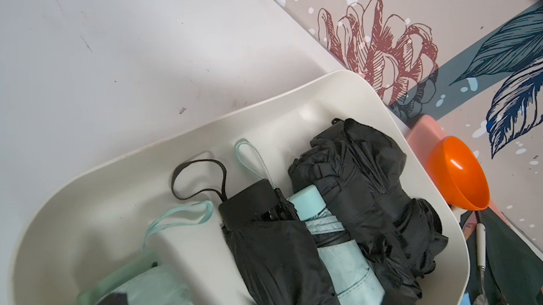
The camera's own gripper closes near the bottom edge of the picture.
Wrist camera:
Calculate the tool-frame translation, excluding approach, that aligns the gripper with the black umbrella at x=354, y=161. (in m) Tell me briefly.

It's 0.104 m right and 0.049 m down.

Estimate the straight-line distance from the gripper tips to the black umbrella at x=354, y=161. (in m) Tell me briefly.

Around 0.218 m, I'd say.

